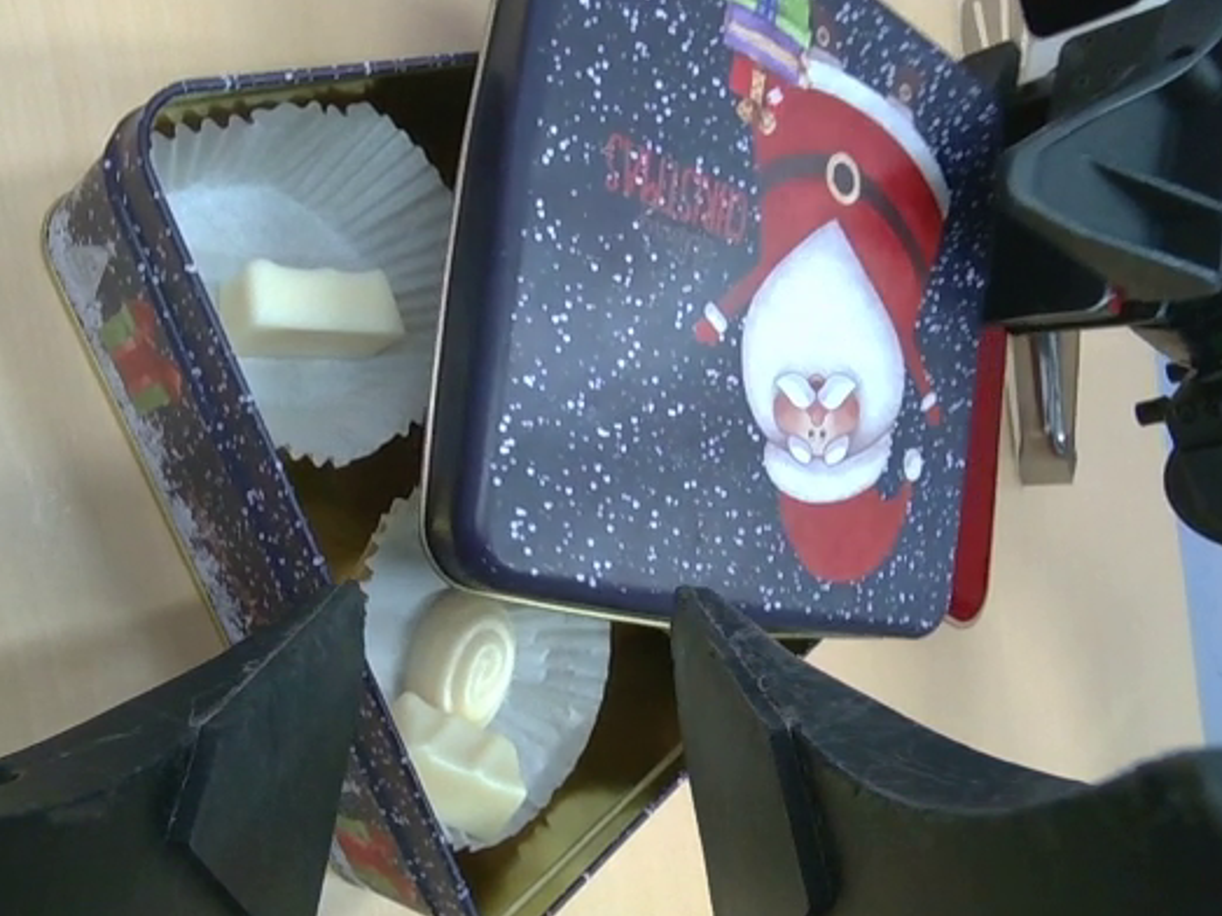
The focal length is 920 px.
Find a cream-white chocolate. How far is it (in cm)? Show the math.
Position in the image: (279, 314)
Edge pixels: (309, 355), (312, 271)
Span in pixels = √((312 − 309)² + (355 − 271)²) = 84 px
Actual span ≈ 1.8 cm
Distance from the camera = focal length × actual span / span in pixels = 920 × 1.8 / 84 = 19.7 cm
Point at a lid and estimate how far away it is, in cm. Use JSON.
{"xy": [711, 349], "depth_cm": 20.8}
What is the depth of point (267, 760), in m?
0.10
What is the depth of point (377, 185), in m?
0.20
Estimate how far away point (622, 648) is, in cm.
24.4
